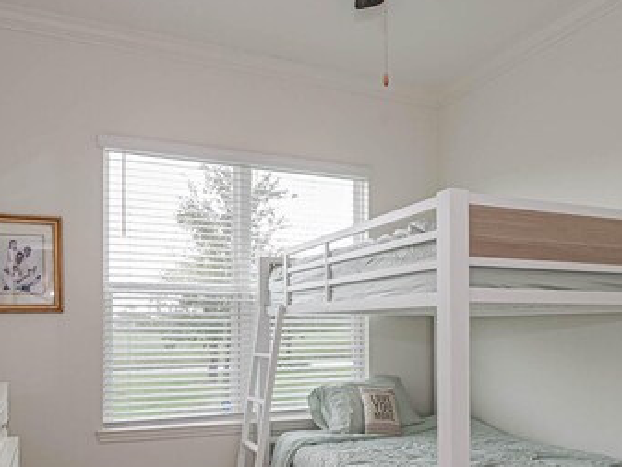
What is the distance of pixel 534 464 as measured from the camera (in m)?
2.61

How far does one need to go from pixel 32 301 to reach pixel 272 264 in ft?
4.21

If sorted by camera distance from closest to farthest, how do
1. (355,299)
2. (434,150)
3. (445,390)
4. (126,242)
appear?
(445,390) < (355,299) < (126,242) < (434,150)

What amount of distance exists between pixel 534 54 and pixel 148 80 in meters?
2.15

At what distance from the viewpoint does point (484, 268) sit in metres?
1.86

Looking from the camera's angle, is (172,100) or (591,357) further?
(172,100)

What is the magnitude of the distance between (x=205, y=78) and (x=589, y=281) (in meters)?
2.43

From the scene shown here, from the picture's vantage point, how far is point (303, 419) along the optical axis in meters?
3.51

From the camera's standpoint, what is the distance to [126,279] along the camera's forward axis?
3.27 metres

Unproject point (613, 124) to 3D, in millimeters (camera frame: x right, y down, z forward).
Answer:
(1453, -506, 2950)

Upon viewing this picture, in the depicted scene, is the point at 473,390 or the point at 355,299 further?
the point at 473,390

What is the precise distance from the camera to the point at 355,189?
3.94 metres

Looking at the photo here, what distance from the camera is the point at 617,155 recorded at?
2913 mm

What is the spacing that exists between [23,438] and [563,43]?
3.48m

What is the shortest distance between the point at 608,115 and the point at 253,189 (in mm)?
1924

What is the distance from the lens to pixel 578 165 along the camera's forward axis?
3121mm

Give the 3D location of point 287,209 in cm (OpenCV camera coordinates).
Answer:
(-15, -13, 369)

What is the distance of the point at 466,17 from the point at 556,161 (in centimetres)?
89

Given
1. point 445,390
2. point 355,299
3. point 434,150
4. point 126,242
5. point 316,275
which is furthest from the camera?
point 434,150

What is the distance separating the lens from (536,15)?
10.6 feet

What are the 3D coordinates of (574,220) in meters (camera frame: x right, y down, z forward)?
(0.87, -0.03, 1.97)

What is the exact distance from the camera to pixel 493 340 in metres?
3.64

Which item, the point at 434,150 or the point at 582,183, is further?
the point at 434,150
